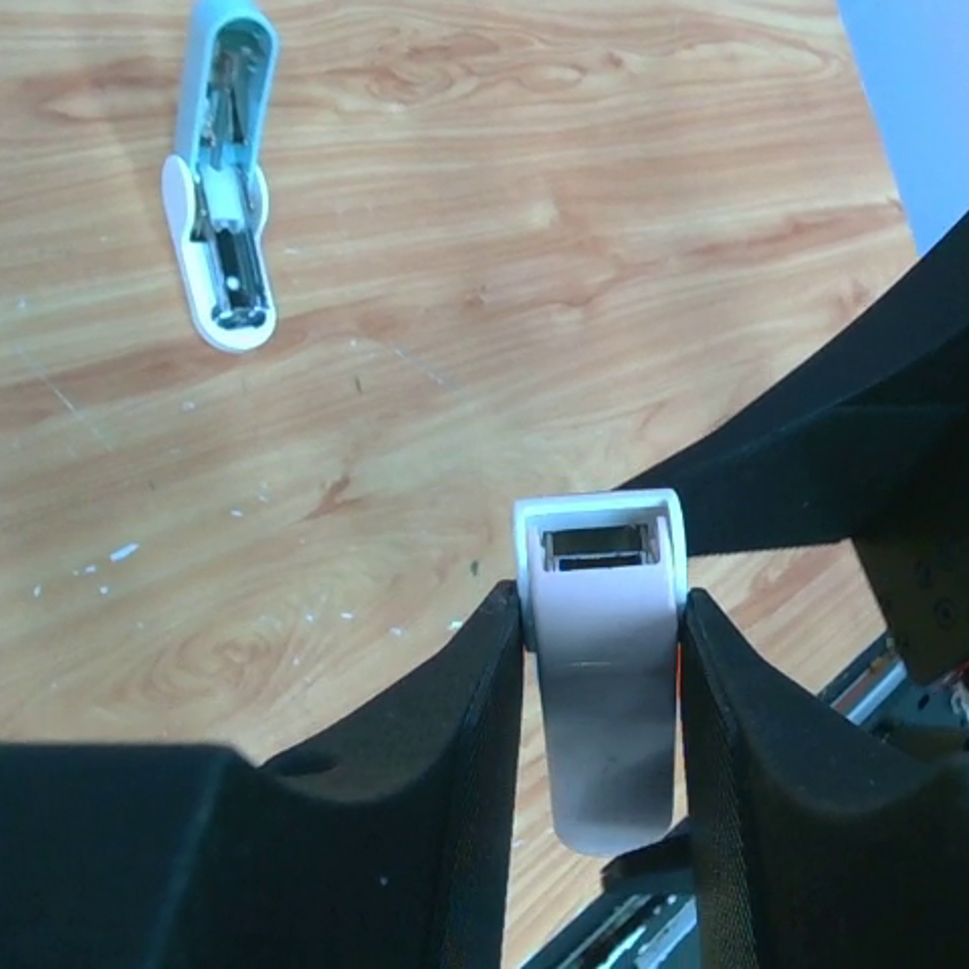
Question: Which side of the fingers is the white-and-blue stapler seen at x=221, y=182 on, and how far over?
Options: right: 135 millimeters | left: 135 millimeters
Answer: left: 135 millimeters

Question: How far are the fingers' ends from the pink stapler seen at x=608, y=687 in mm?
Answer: 17 millimeters

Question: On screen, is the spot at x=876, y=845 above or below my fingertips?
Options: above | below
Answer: below

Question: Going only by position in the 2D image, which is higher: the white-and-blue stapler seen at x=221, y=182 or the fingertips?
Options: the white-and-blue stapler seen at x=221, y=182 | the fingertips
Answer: the white-and-blue stapler seen at x=221, y=182

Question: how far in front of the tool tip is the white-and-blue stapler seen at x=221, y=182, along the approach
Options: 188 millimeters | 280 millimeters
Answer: 188 millimeters

